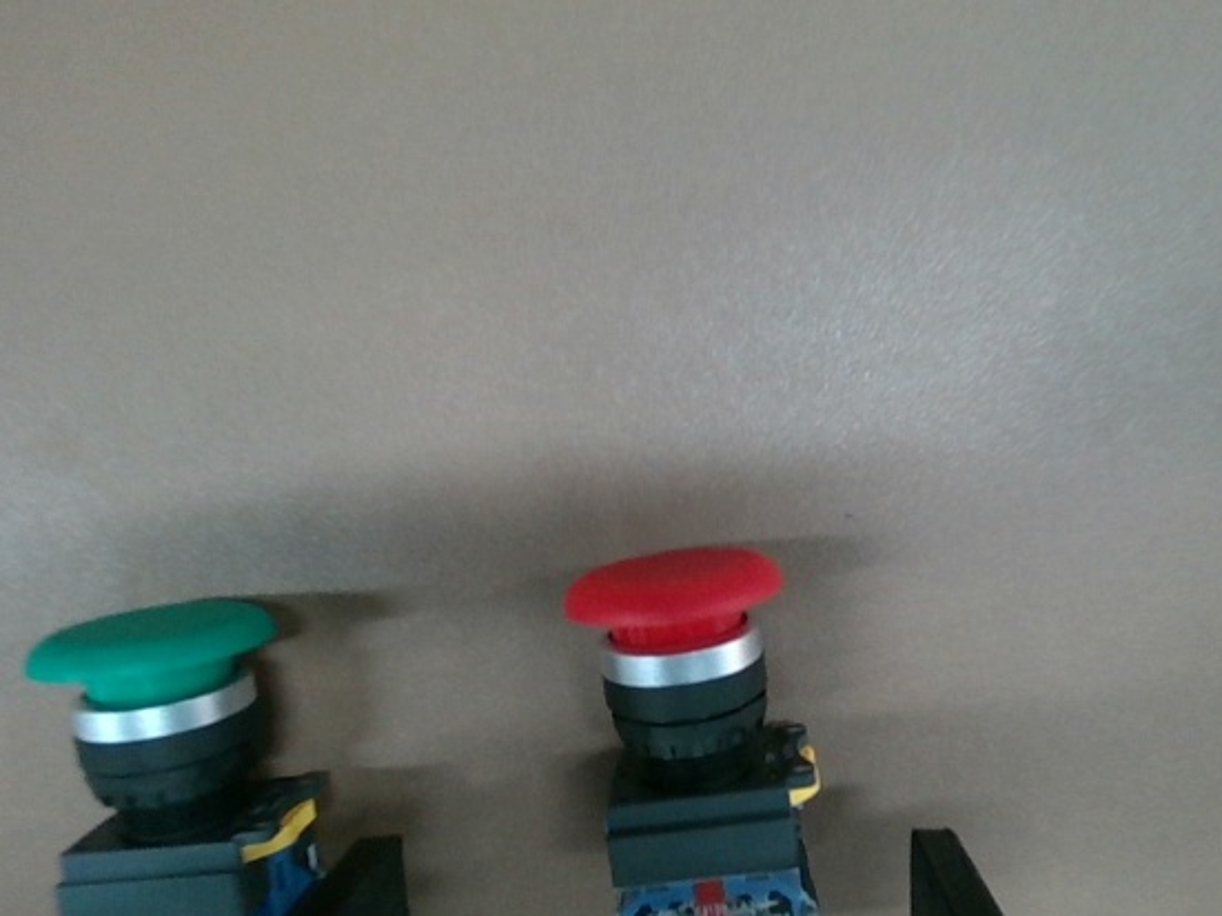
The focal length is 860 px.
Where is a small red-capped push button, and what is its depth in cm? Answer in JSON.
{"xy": [673, 599], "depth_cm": 14.8}
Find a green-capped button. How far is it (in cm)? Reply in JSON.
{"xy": [156, 655], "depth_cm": 14.9}
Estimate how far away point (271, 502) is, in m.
0.172
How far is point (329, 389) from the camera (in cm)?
17.0
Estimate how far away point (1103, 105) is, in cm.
16.1
